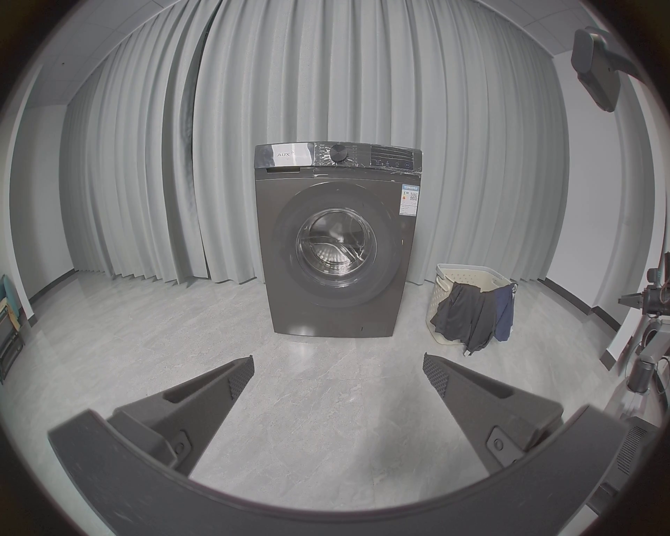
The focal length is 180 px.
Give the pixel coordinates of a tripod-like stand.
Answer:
(652,327)

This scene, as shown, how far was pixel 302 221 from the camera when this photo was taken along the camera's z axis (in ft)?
2.03

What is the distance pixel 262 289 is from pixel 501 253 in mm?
2031

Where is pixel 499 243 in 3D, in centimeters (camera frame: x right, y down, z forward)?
(144.5, -21.8, 125.2)

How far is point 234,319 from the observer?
0.95 metres

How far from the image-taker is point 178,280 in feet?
3.61

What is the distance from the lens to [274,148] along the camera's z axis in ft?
1.74

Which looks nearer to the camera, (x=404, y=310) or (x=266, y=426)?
(x=266, y=426)

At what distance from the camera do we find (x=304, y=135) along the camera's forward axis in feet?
3.15

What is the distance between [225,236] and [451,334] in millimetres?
1464

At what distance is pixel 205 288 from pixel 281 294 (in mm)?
911

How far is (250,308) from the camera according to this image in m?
1.06

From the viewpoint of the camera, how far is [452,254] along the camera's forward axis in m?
1.32

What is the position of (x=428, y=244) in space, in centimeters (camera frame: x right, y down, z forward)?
(67.3, -17.1, 121.4)

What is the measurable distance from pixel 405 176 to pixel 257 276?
1.21m

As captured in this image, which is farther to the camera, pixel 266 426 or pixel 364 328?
pixel 364 328

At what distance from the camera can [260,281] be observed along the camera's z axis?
1.36 metres

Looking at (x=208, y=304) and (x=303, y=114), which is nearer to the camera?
(x=303, y=114)

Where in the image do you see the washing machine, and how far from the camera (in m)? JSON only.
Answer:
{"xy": [337, 242], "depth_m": 0.673}
